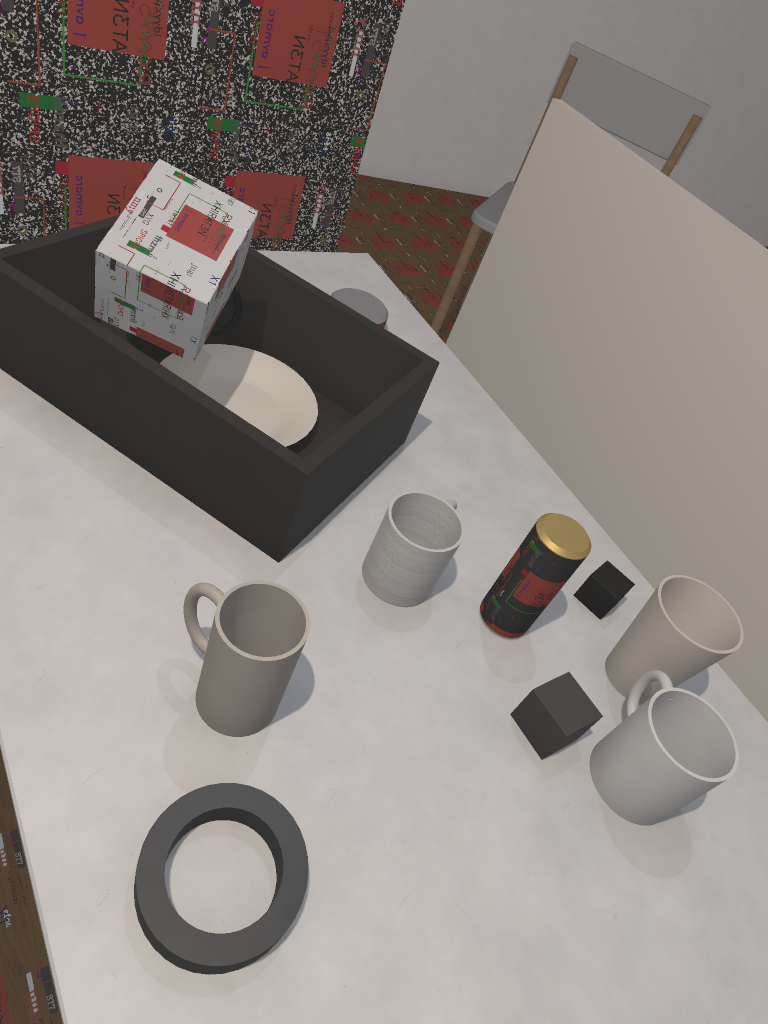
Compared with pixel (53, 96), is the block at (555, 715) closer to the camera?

yes

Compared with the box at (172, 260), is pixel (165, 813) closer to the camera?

yes

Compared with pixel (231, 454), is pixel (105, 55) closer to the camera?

no

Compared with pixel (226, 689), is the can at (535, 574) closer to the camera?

no

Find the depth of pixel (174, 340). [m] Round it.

0.68

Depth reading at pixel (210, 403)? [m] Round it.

0.61

